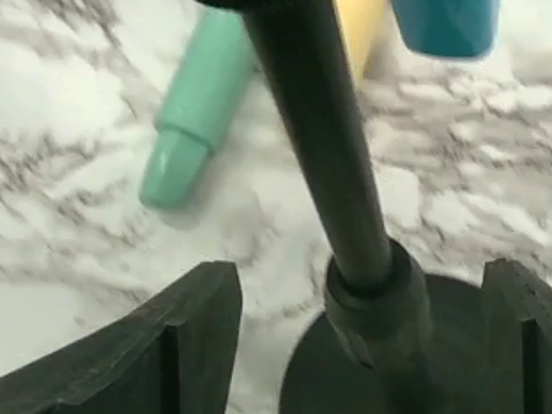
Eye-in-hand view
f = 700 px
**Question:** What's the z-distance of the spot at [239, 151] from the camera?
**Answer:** Approximately 34.6 cm.

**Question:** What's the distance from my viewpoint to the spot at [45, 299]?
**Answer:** Approximately 34.2 cm.

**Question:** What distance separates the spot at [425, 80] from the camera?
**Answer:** Approximately 33.5 cm.

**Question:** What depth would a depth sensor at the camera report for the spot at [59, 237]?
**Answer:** Approximately 35.3 cm.

